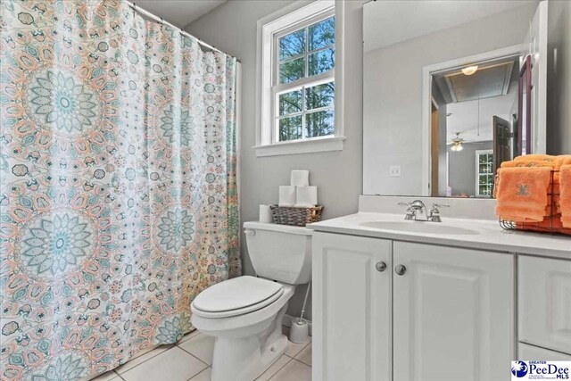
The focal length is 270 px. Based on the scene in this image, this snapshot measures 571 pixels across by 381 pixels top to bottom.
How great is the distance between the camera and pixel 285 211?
172 centimetres

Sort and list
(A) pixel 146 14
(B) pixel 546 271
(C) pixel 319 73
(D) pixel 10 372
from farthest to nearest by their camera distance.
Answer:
(C) pixel 319 73 → (A) pixel 146 14 → (D) pixel 10 372 → (B) pixel 546 271

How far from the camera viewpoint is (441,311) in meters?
0.88

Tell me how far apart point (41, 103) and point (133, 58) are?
52 centimetres

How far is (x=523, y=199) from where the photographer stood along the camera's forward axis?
91 centimetres

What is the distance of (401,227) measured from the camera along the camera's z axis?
1272mm

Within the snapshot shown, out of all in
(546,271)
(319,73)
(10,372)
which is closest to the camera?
(546,271)

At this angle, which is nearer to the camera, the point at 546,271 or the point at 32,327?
the point at 546,271

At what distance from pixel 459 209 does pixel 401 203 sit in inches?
10.3

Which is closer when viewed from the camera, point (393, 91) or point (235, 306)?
point (235, 306)

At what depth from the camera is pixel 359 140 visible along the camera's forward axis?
1.62 metres

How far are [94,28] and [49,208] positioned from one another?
906 mm

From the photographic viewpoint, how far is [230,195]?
2.07m

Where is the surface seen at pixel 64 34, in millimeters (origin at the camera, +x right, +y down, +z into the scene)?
(-1020, -721, 1269)

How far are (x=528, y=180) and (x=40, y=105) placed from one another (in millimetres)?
1931

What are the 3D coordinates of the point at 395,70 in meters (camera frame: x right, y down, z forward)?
(0.61, -0.67, 1.52)

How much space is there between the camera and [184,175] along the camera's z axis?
176cm

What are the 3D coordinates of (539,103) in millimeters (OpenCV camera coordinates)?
(1073, -370, 1161)

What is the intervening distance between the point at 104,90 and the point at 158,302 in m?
1.22

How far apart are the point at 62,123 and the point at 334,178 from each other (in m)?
1.42

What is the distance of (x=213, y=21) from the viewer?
7.73 feet

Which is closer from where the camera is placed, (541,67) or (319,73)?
(541,67)

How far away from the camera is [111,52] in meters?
1.41
